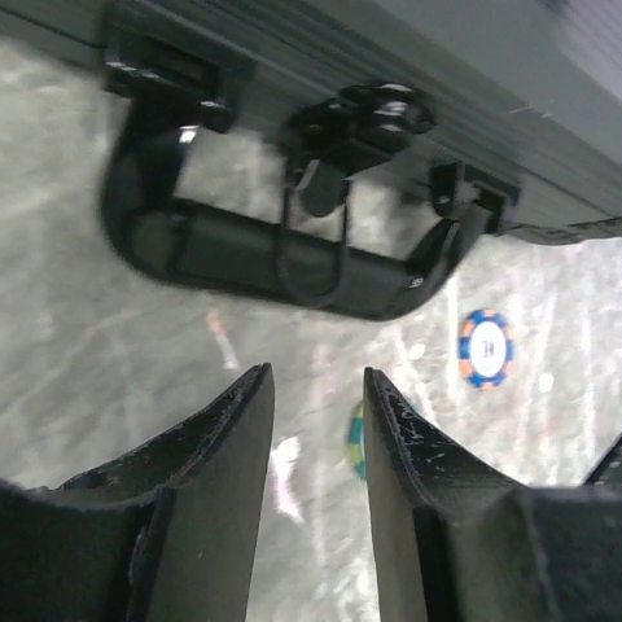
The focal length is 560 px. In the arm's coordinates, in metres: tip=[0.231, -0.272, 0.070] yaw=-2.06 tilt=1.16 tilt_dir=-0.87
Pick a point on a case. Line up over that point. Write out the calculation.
Case: pixel (537, 110)
Where the gripper would land: (217, 381)
Error right in the picture ≈ 0.049 m
Error up in the picture ≈ 0.078 m
Picture right, in the arm's axes = (cos(yaw), sin(yaw)) = (cos(-2.06), sin(-2.06)) = (-0.470, -0.883)
Picture up, in the arm's axes = (-sin(yaw), cos(yaw)) = (0.883, -0.470)
Move = error right × picture right + error up × picture up = 0.049 × (-0.470, -0.883) + 0.078 × (0.883, -0.470) = (0.046, -0.080) m
Target = tip + move = (0.231, -0.272) + (0.046, -0.080) = (0.277, -0.352) m
Length of the move = √(0.046² + (-0.080)²) = 0.092 m
Lined up to begin with (within 0.02 m)? 0.092 ≥ 0.02, so no
